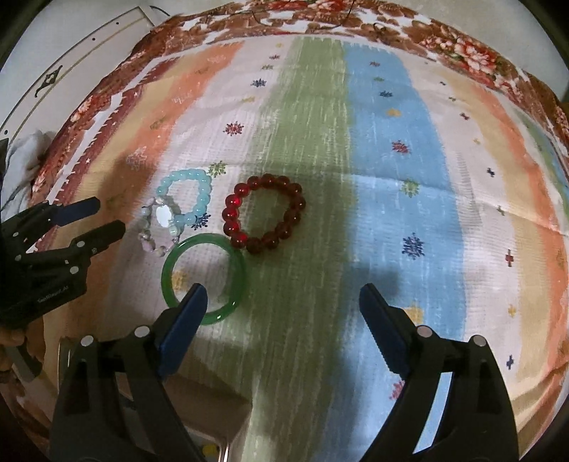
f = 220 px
If you measured from the camera, would the striped woven cloth at [384, 149] or the spot at pixel [179, 122] be closer?
Answer: The striped woven cloth at [384, 149]
Quick one: depth of the spot at pixel [221, 349]? A rough figure will do.
Answer: 14 cm
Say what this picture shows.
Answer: Several bracelets lie on a colourful striped, floral-patterned cloth, with black gripper parts at the left and bottom of the view.
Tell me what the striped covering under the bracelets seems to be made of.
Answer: Printed fabric
How far are the striped woven cloth at [384, 149] and the spot at pixel [314, 395] from each other? A rough figure will do.
Answer: 24 cm
Tell me how far into the scene the spot at pixel [314, 395] sits, measured from the camera. A rough figure will do.
Answer: 12 cm
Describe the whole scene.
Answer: A cloth with broad pastel stripes, scattered small flowers and a reddish floral border covers a flat surface. A dark red beaded bracelet, a plain dark green bangle, a light blue band and a pale beaded bracelet are grouped left of centre. Black gripper parts reach in from the left and bottom, and there is a dark brown object at the lower left.
